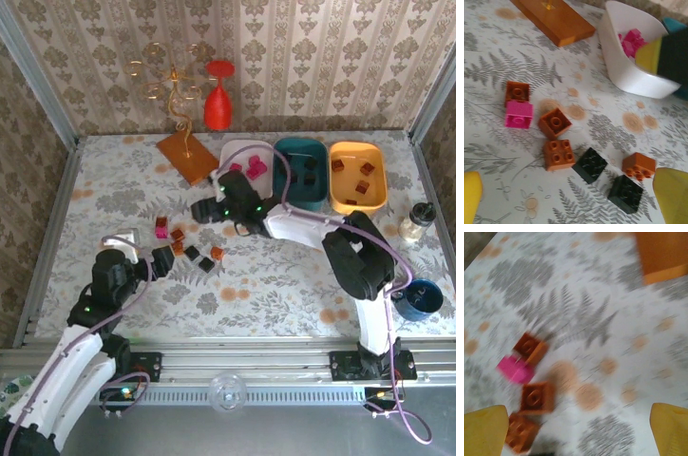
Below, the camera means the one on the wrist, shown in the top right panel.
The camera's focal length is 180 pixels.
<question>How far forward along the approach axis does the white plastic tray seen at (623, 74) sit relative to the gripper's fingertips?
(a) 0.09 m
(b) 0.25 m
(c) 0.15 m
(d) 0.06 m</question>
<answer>b</answer>
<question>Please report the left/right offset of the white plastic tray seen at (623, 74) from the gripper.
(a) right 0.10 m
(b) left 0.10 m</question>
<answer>a</answer>
